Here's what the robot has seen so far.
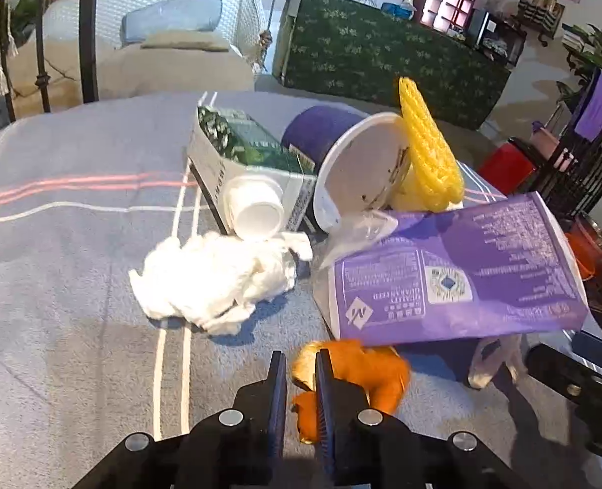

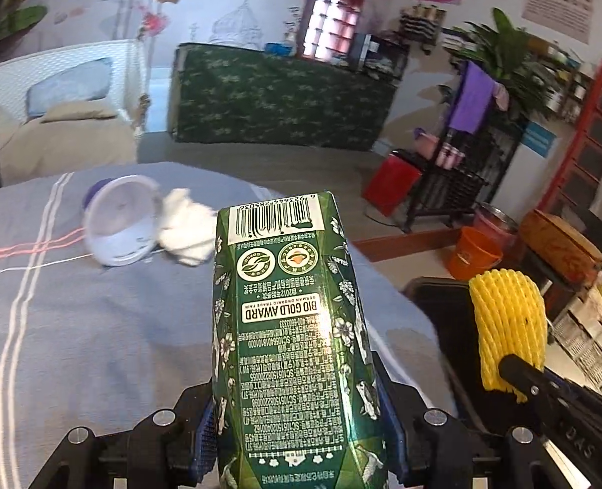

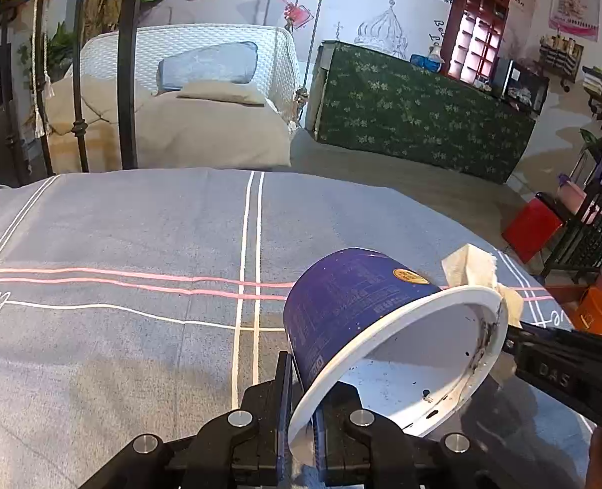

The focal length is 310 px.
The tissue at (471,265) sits 21.7 cm from the camera.
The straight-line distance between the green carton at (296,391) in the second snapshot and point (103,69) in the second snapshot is 182.4 cm.
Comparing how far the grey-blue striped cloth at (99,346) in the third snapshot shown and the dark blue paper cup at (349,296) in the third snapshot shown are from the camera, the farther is the grey-blue striped cloth.
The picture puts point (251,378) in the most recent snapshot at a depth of 18.0 cm.
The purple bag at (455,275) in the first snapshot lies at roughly 14.0 cm from the camera.
